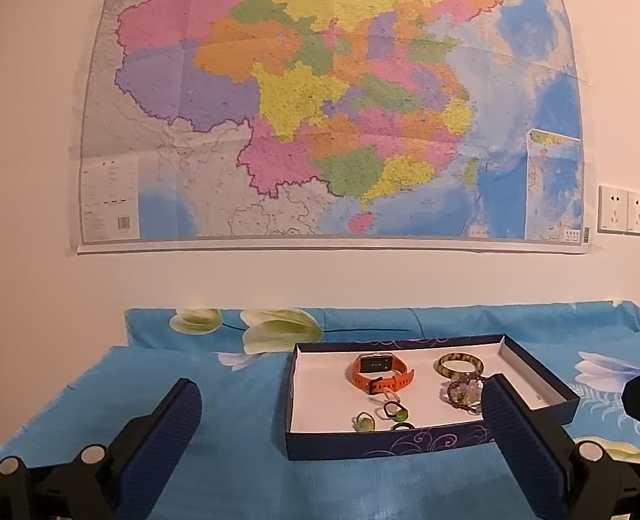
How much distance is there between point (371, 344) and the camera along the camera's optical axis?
0.439m

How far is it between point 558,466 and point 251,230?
49.8 centimetres

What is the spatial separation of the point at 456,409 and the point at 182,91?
585 mm

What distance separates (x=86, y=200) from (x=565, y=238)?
85.1cm

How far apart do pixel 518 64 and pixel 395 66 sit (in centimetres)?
22.3

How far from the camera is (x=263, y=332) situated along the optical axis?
515 mm

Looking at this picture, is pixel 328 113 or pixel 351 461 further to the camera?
pixel 328 113

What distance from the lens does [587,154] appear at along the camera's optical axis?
477mm

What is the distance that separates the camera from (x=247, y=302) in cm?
53.6

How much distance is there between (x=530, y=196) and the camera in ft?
1.629

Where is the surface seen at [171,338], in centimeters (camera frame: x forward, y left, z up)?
(51.5, 23.9, -12.2)

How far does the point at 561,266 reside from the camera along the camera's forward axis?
0.514 metres

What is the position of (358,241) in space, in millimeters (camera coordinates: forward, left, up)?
(517, -56, 28)

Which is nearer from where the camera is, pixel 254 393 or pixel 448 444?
pixel 448 444

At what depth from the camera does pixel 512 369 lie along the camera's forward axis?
0.398 m

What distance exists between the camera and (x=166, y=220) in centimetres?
51.9

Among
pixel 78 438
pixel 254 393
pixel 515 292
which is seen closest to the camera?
pixel 78 438

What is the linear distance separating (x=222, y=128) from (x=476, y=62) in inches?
16.38

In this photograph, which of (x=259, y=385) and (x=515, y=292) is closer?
(x=259, y=385)

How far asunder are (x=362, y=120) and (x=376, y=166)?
7.2cm

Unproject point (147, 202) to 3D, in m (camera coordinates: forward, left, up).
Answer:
(0.515, 0.281, 0.096)

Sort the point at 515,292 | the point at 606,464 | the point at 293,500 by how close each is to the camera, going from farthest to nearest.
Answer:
the point at 515,292
the point at 293,500
the point at 606,464

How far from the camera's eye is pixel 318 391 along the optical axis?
0.373m
